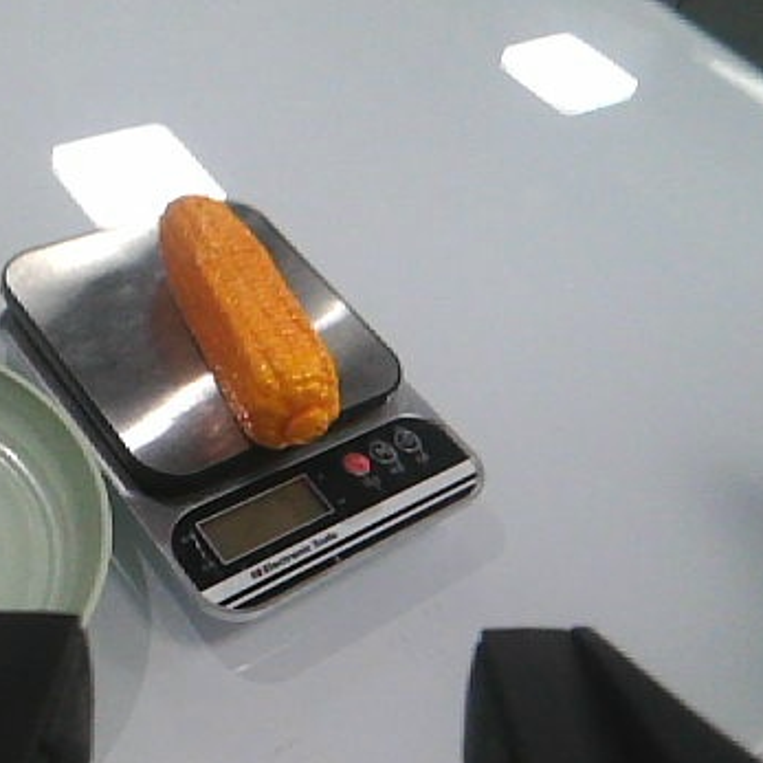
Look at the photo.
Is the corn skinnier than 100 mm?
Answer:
Yep
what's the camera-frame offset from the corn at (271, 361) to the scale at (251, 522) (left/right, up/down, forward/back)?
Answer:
Left by 8 mm, then down by 62 mm, then forward by 14 mm
